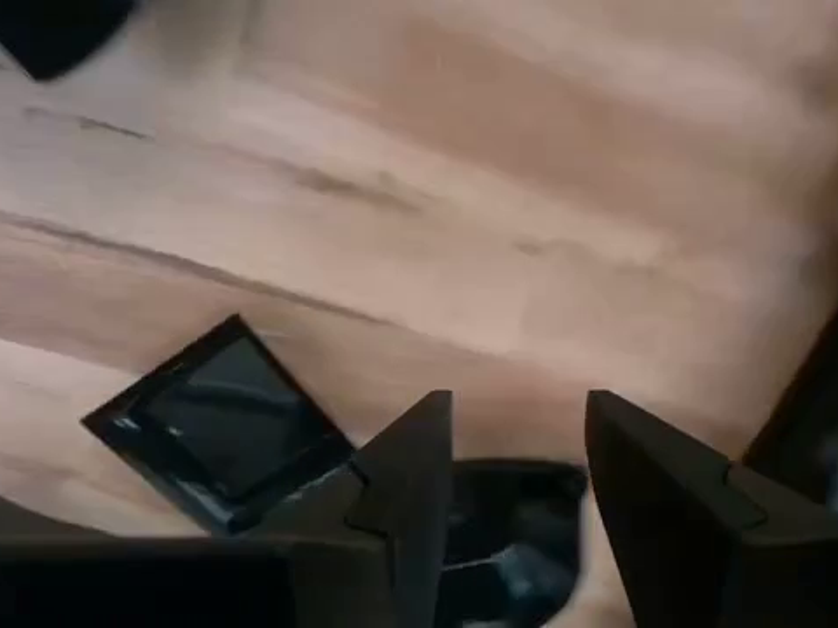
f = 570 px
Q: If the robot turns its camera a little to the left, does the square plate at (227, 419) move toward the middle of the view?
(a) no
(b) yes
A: b
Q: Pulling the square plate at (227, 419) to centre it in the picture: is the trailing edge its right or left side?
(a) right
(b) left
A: b
